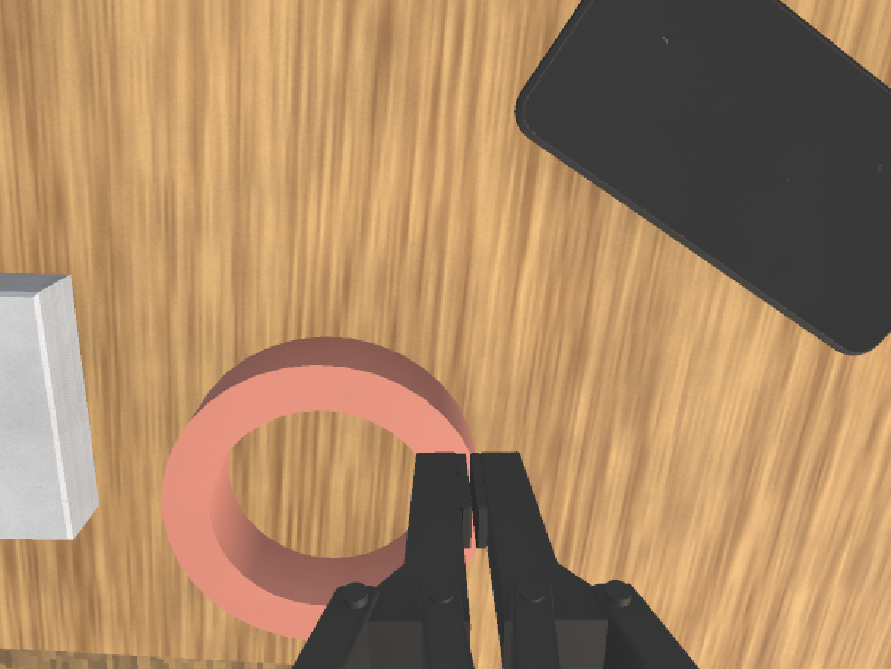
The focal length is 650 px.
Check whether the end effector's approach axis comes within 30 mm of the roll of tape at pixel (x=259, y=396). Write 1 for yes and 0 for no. 0
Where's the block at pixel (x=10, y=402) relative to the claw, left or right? Going by the photo, left.
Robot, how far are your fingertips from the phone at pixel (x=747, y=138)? About 134 mm straight-line.
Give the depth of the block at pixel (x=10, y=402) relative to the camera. Approximately 208 mm.
